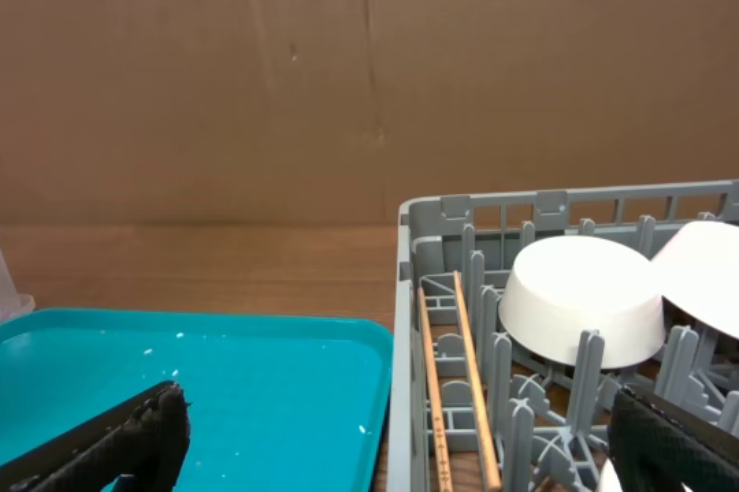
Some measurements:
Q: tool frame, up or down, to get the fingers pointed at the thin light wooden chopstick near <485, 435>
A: down
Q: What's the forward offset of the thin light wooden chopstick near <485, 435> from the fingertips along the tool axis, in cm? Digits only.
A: 11.9
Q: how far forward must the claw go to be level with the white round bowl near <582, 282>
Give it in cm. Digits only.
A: 18.9
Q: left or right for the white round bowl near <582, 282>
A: right
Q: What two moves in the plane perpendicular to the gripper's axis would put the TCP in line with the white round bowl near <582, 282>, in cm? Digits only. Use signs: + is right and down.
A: 12.3, 7.5
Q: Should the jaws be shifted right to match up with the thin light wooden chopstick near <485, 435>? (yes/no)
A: yes
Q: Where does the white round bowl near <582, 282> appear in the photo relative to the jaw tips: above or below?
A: above
